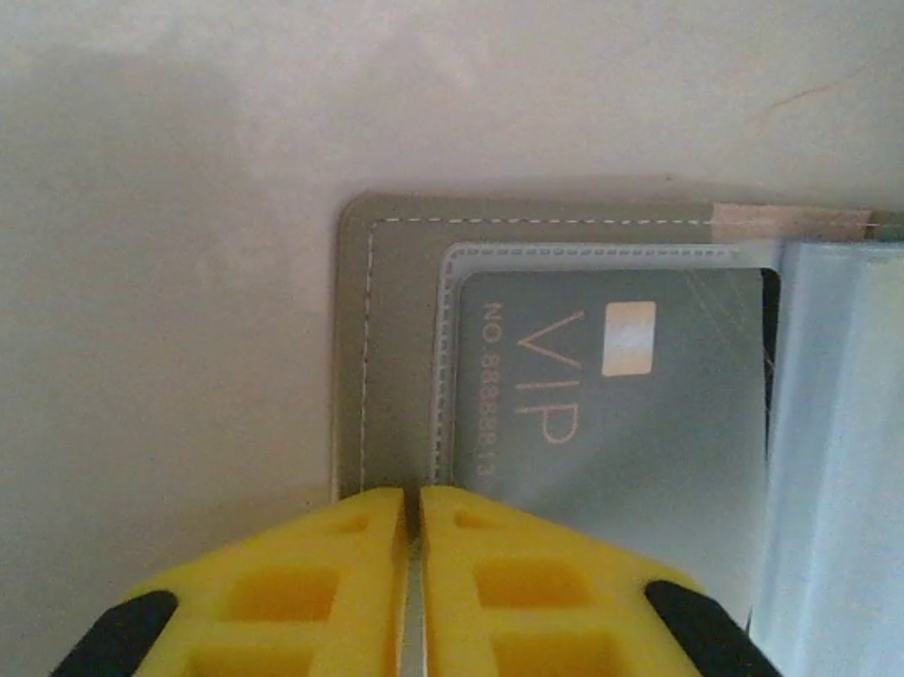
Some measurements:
- The distance from the gripper fingertips to the pale-blue sleeve near (852, 443) is what in m?
- 0.081 metres
- How much should the claw move across and up or down to aim at the credit card near (616, 393) in m?
- right: 0.031 metres / up: 0.012 metres
- What's the remaining forward stroke to the credit card near (616, 393) in m?
- 0.013 metres
